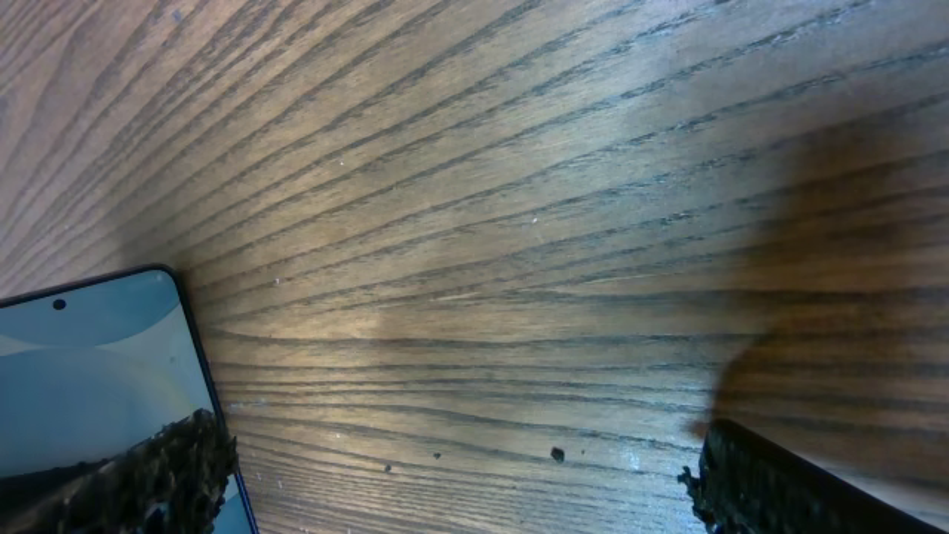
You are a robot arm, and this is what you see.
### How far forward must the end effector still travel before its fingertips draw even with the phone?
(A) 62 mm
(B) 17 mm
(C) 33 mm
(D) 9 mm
A

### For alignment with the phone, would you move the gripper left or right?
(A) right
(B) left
B

